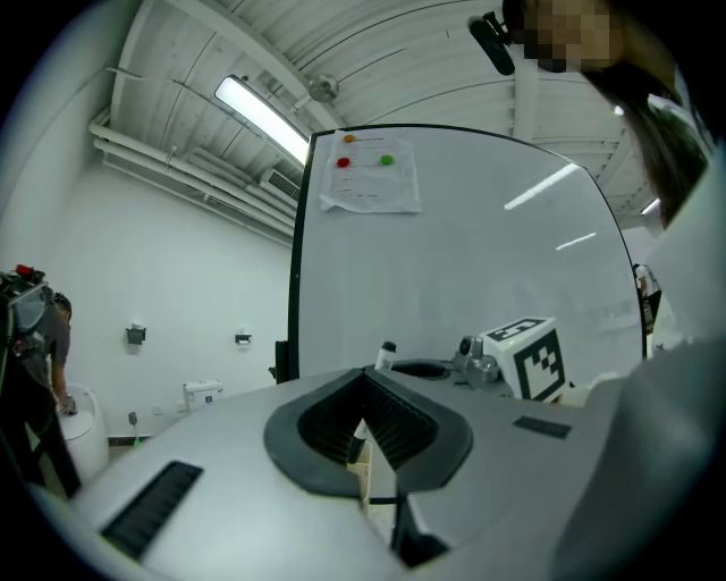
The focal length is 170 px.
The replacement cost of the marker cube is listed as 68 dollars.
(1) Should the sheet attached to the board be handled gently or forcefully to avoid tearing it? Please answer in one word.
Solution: Gently.
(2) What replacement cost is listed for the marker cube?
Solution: The listed replacement cost is 68 dollars.
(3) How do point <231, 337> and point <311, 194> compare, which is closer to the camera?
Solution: Point <311, 194>
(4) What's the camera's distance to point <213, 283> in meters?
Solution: Approximately 1.55 m
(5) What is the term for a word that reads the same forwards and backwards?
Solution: Such a word is called a palindrome.
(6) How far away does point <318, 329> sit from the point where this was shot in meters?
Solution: Approximately 0.28 m
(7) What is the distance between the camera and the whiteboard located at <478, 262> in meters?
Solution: Approximately 0.27 m
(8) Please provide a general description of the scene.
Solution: The view, taken from a gripper with dark jaws, shows a white-walled room with exposed ceiling beams and pipes. A large board with a sheet held by colourful round magnets stands ahead, and a cube bearing black-and-white markers is nearby. A person is at the left, and another person, whose face is blurred, is at the upper right.
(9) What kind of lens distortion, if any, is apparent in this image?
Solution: Strong fisheye distortion with dark corners.
